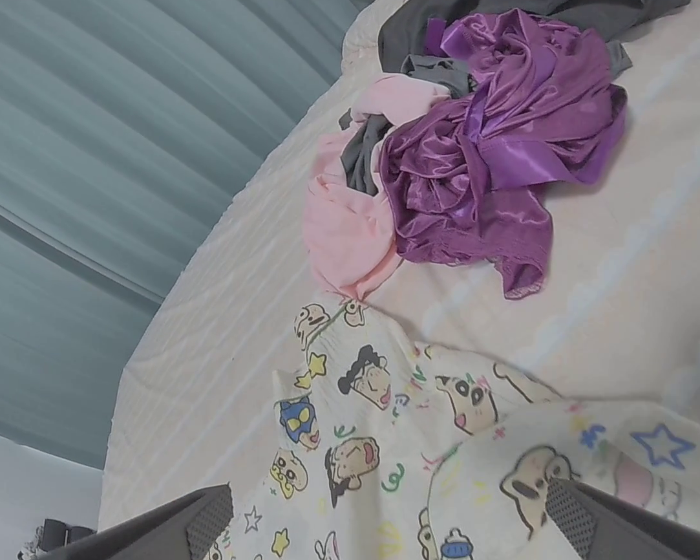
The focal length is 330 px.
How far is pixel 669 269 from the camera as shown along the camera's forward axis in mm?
143

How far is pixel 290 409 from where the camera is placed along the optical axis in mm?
286

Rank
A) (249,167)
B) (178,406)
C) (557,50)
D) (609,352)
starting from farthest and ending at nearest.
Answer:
(249,167)
(178,406)
(557,50)
(609,352)

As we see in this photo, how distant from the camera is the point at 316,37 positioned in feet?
4.00

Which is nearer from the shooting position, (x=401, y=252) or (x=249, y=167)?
(x=401, y=252)

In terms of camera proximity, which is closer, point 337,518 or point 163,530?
point 163,530

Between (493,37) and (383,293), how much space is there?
0.31 meters

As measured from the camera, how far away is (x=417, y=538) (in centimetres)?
16.5

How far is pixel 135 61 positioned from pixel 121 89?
118 millimetres

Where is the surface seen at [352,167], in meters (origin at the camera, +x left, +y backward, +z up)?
(-0.002, -0.353, 0.120)

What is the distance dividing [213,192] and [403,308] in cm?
132.6

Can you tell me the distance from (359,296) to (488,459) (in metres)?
0.20

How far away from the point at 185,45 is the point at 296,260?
118.1 centimetres

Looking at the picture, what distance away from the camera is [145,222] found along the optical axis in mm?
1338

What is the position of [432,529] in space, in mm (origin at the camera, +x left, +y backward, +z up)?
(-44, -149, -135)

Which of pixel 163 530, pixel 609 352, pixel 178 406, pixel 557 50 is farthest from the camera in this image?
pixel 178 406

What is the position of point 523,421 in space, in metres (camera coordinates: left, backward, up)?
(-0.088, -0.147, -0.071)

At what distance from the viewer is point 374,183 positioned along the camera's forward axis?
0.33m

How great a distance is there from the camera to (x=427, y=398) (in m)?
0.21

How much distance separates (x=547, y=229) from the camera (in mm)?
216

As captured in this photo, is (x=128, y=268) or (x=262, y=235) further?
(x=128, y=268)

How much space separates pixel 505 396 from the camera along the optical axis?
0.17 m

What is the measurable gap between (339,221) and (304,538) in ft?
0.94
